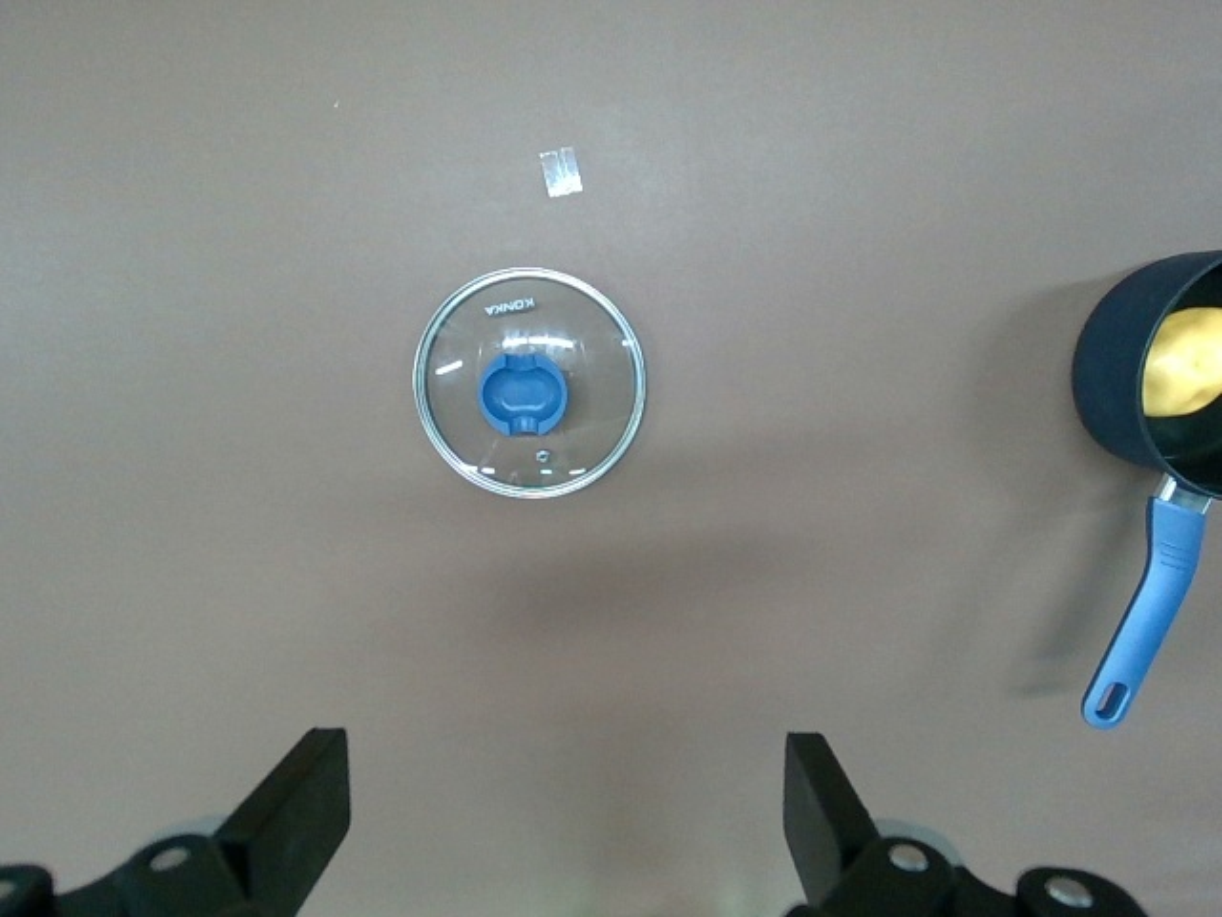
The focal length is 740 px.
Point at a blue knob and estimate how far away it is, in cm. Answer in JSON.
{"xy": [524, 390], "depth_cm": 50.6}
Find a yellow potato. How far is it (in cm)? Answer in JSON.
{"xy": [1180, 381], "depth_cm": 52.6}
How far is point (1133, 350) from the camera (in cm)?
48.1
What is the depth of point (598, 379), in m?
0.552
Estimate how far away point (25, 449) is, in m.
0.565
